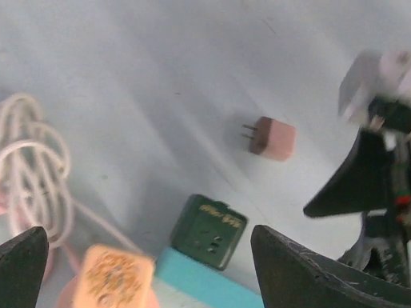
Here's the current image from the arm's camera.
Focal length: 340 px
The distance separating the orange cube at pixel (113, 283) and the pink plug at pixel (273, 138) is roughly 0.251 m.
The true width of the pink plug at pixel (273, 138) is 0.053 m.
